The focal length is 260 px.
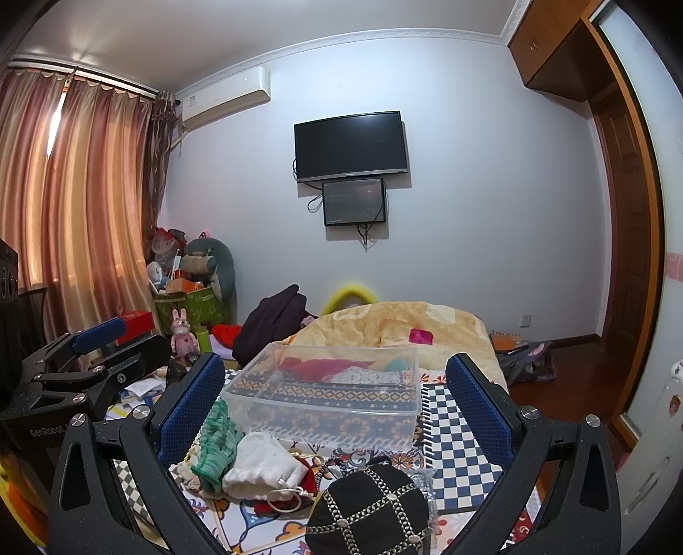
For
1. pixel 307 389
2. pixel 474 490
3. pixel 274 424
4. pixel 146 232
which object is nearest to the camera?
pixel 474 490

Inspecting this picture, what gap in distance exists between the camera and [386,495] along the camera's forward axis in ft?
0.555

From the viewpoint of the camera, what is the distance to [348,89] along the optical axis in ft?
4.950

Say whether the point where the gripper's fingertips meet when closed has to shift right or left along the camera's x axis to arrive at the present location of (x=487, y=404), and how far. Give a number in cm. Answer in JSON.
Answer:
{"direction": "right", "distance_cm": 5.2}

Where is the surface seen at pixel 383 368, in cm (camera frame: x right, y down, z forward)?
(8.2, 14.0, 41.5)

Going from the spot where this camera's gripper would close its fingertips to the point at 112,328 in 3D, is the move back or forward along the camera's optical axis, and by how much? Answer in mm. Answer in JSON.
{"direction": "forward", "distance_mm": 40}

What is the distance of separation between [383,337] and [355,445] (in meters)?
0.620

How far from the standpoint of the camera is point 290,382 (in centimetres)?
45.9

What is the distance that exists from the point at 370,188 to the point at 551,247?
1377 millimetres

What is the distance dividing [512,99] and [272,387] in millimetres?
2242

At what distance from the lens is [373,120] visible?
146.0cm

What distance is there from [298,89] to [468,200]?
1.469 metres

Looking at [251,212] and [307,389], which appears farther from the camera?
[251,212]

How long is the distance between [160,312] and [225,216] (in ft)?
2.916

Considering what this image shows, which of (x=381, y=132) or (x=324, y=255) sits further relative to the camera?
(x=324, y=255)

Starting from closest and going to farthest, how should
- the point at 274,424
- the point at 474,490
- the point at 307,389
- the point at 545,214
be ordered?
the point at 474,490 < the point at 274,424 < the point at 307,389 < the point at 545,214

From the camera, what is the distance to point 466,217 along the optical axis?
1.521 m

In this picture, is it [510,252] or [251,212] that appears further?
[251,212]

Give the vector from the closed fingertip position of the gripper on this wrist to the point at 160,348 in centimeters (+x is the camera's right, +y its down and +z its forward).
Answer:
(-9.8, 0.0, -0.7)

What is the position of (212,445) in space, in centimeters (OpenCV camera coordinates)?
(-13.4, 17.9, 23.1)

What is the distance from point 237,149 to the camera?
1.776 m

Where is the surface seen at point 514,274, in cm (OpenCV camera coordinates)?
(124.3, -6.1, 150.6)

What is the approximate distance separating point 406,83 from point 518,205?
1.147 m

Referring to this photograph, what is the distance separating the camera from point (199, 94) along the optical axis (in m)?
1.615

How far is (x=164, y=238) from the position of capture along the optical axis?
182.1 cm

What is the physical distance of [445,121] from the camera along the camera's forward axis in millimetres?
1413

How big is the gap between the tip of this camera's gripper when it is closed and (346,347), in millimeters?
302
